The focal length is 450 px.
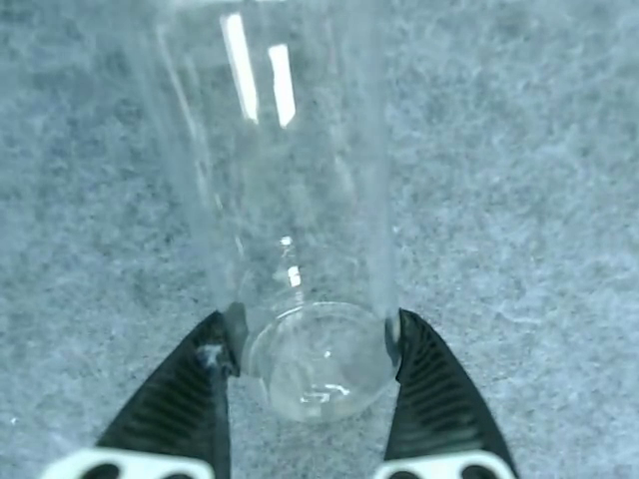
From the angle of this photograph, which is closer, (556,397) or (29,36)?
(29,36)

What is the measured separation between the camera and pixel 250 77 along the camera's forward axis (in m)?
0.110

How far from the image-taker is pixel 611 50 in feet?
0.354

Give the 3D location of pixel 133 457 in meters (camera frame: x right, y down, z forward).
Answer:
(-0.032, 0.036, 0.074)

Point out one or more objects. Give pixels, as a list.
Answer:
- clear bottle (289, 179)

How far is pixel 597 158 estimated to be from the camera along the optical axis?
0.117 m

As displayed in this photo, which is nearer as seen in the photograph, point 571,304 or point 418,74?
point 418,74

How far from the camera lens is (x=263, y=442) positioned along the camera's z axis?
0.147 meters

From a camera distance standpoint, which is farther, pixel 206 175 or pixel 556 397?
pixel 556 397

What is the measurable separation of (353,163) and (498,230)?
0.145ft

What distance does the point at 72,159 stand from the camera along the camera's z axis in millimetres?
116

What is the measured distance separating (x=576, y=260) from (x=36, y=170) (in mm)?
147

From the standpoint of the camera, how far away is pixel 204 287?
5.06 inches

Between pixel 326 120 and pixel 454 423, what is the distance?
7.4cm

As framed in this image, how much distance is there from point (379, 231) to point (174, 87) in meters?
0.063

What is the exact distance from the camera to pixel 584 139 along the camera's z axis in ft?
0.378

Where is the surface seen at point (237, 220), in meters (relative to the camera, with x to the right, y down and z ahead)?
(-0.024, -0.005, 0.117)

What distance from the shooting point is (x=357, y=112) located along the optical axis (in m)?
0.112
